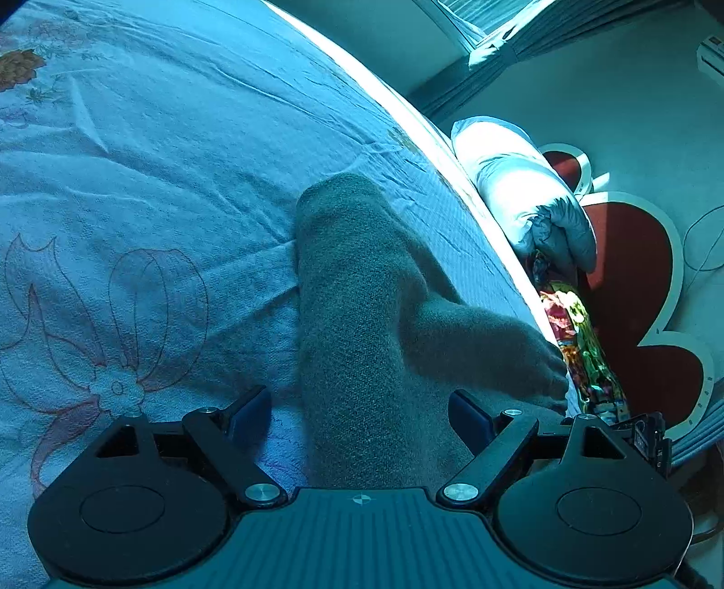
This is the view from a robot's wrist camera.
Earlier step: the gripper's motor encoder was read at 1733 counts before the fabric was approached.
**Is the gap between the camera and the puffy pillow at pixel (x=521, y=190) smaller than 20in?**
No.

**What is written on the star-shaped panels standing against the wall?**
The panels against the wall are heart-shaped rather than star-shaped, and no writing is visible on them.

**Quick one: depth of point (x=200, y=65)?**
8.6in.

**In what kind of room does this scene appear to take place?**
A bedroom

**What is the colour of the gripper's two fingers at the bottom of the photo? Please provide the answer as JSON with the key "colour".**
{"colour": "black"}

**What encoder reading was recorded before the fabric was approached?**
1733 counts

